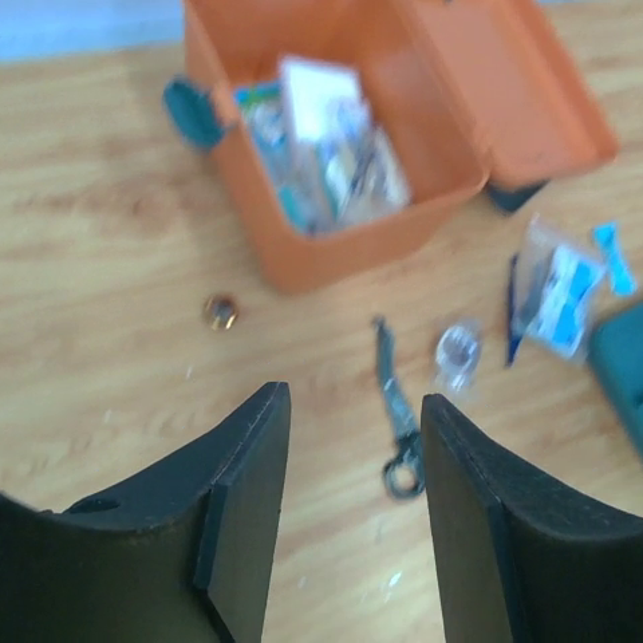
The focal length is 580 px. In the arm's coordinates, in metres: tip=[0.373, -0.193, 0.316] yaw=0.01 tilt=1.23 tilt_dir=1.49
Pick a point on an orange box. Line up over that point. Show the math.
Orange box: at (465, 139)
Going straight down, the gripper lands at: (258, 488)
Offset right in the picture ~ 0.119 m
Offset up in the picture ~ 0.237 m
Picture right, in the arm's axes = (cos(yaw), sin(yaw)) = (cos(0.01), sin(0.01)) = (1.000, 0.010)
Picture up, in the arm's axes = (-sin(yaw), cos(yaw)) = (-0.010, 1.000)
Move = offset right * picture right + offset up * picture up = 0.119 * (1.000, 0.010) + 0.237 * (-0.010, 1.000) = (0.117, 0.238) m
Target = tip + move = (0.373, -0.193) + (0.117, 0.238) = (0.490, 0.045) m
Distance to move = sqrt(0.117**2 + 0.238**2) = 0.265 m
Lined up before the move (within 0.02 m)? 0.265 >= 0.02, so no
